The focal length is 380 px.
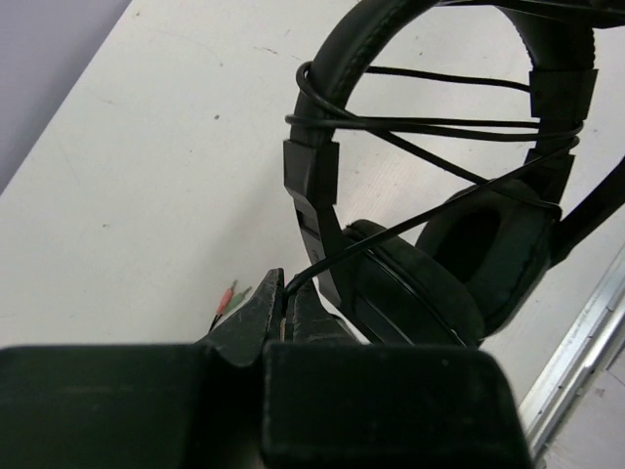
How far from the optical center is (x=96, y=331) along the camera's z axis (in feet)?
1.624

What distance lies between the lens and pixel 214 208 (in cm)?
48.7

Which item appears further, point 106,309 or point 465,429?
point 106,309

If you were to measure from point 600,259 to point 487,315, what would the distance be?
31.5cm

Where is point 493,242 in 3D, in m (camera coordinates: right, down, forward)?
(0.100, 0.002, 0.203)

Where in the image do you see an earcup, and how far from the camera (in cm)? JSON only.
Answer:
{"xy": [479, 249], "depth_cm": 20.9}

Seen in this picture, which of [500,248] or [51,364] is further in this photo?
[500,248]

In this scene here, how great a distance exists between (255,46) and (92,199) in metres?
0.302

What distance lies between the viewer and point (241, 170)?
1.597 ft

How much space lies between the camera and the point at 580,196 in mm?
415

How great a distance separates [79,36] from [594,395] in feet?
2.498

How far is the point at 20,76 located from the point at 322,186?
54.4 cm

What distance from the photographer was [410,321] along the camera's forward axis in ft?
0.556

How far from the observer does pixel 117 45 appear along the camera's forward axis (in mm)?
541

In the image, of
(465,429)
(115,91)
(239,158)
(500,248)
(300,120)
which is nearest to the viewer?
(465,429)

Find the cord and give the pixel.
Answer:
(439,123)

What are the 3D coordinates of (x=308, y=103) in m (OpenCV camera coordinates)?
(0.001, -0.050, 0.142)

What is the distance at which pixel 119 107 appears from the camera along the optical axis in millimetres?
528

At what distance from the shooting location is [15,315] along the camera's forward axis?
1.699ft
